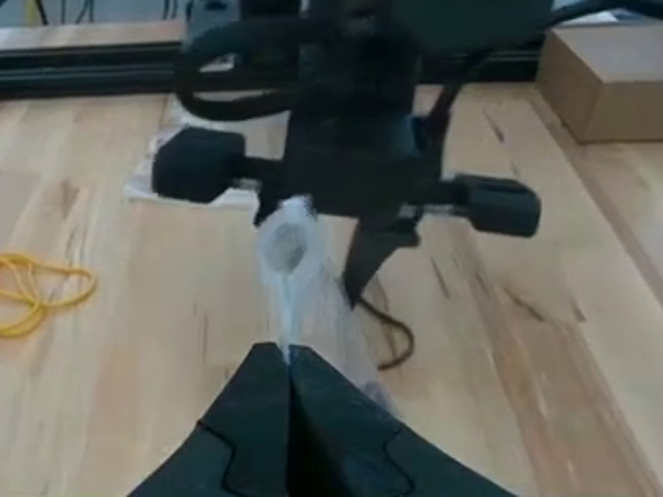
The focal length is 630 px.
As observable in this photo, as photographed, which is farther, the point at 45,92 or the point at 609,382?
the point at 45,92

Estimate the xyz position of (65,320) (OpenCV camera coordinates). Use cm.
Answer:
(-15.5, 4.2, 35.0)

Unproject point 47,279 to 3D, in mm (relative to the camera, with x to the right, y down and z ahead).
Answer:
(-178, 19, 375)

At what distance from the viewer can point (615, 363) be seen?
13.79 inches

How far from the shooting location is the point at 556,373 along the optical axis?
0.343 metres

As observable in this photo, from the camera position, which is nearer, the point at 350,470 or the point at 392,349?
the point at 350,470

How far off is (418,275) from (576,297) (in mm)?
88

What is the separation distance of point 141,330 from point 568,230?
0.910 ft

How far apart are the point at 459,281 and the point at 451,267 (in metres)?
0.012

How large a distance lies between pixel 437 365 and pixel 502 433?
0.047 m

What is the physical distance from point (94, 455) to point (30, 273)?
0.147 meters

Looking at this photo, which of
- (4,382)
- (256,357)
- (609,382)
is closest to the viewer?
(256,357)

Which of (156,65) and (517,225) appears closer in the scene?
(517,225)

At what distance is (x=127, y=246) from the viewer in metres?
0.404

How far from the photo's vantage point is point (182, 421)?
0.304 m

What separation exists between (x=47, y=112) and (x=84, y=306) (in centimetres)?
26.6

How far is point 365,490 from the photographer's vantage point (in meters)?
0.062

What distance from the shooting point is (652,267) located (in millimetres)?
411

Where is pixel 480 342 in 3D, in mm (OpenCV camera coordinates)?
(79, 51, 357)

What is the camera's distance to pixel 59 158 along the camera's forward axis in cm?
48.3

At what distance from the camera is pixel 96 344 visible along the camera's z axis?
1.109 ft

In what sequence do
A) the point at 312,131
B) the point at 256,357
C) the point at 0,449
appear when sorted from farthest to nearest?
the point at 0,449 > the point at 312,131 > the point at 256,357

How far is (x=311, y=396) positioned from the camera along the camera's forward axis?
8.4cm
